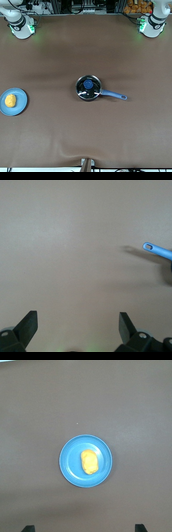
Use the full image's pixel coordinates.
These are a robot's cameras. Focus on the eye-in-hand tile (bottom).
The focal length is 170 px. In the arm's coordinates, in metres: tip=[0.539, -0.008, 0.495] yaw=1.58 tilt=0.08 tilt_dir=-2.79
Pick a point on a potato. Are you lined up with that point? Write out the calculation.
Potato: at (89, 461)
Spot straight below the gripper: (96, 476)
Error right in the image ≈ -0.021 m
Error up in the image ≈ 0.057 m
Image right, in the arm's axes = (cos(yaw), sin(yaw)) = (cos(1.58), sin(1.58)) = (-0.009, 1.000)
Image up, in the arm's axes = (-sin(yaw), cos(yaw)) = (-1.000, -0.009)
Move = error right × image right + error up × image up = -0.021 × (-0.009, 1.000) + 0.057 × (-1.000, -0.009) = (-0.057, -0.022) m
Target = tip + move = (0.539, -0.008) + (-0.057, -0.022) = (0.482, -0.030) m
Distance to move = √((-0.057)² + (-0.022)²) = 0.061 m
Lined up (within 0.02 m)? 0.061 ≥ 0.02, so no
